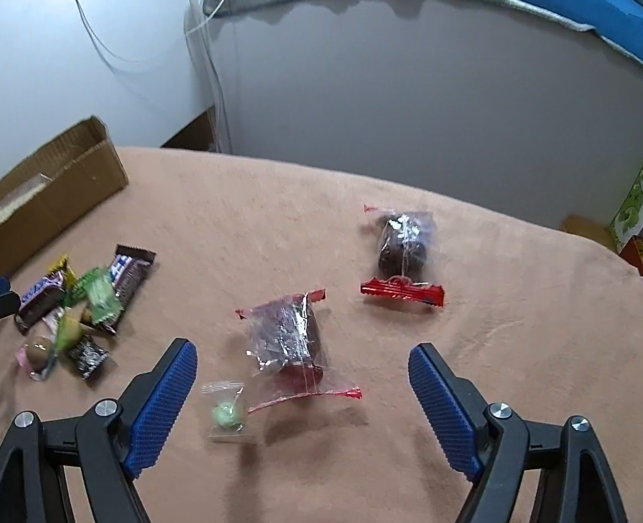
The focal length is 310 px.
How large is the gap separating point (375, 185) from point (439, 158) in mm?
466

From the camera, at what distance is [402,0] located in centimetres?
42.0

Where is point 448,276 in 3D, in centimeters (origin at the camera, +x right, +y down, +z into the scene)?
(9.1, 1.1, 21.1)

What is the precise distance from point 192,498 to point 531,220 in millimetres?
836

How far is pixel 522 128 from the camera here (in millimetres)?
516

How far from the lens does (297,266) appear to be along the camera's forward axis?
224mm

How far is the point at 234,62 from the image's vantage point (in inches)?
25.05

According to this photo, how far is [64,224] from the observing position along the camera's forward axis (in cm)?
26.4

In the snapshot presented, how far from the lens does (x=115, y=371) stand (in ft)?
0.56

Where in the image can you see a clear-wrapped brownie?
(289,341)

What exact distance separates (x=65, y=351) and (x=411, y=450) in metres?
0.25

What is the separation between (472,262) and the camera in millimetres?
218

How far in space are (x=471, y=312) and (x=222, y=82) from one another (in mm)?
790

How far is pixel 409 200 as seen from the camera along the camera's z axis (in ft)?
0.86

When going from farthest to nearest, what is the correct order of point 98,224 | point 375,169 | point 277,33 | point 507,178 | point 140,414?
point 375,169
point 507,178
point 277,33
point 98,224
point 140,414

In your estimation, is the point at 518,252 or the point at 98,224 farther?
the point at 98,224

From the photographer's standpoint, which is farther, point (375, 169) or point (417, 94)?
point (375, 169)

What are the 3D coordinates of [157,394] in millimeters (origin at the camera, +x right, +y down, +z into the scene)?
(-46, 38, 75)
